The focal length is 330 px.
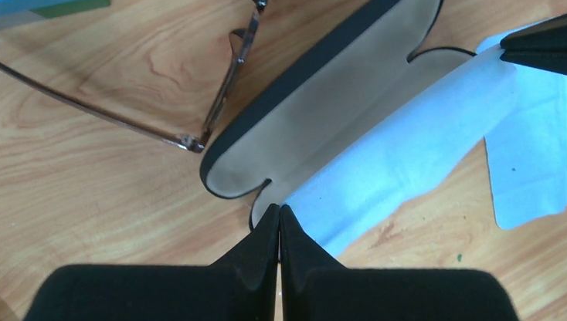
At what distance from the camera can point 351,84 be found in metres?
0.202

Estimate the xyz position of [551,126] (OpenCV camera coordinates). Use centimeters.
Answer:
(19.4, -2.5, 24.2)

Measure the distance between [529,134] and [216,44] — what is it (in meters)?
0.225

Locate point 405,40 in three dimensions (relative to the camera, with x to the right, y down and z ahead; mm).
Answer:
(71, -70, 198)

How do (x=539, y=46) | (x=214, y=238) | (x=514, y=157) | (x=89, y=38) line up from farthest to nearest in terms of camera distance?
(x=514, y=157), (x=214, y=238), (x=89, y=38), (x=539, y=46)

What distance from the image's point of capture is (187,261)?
21.1 cm

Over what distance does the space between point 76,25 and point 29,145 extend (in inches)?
2.78

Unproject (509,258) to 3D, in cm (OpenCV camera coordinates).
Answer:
(17.7, 7.7, 26.0)

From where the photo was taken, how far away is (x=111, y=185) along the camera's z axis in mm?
193

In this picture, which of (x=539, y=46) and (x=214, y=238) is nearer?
(x=539, y=46)

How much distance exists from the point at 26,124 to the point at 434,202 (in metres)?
0.259

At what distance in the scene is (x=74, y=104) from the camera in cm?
15.1

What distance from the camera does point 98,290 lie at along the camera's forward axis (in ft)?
0.104

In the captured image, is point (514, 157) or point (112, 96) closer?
point (112, 96)

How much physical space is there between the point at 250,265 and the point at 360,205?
97 mm

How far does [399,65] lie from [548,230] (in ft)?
0.613

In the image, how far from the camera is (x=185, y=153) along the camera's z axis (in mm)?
197

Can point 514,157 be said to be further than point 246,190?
Yes

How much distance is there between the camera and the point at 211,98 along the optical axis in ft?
0.637

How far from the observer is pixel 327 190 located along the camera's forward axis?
15.7 cm

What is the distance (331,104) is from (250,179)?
0.066 meters

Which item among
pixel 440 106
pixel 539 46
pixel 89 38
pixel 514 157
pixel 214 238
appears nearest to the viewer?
pixel 539 46

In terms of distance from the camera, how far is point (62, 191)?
188 millimetres
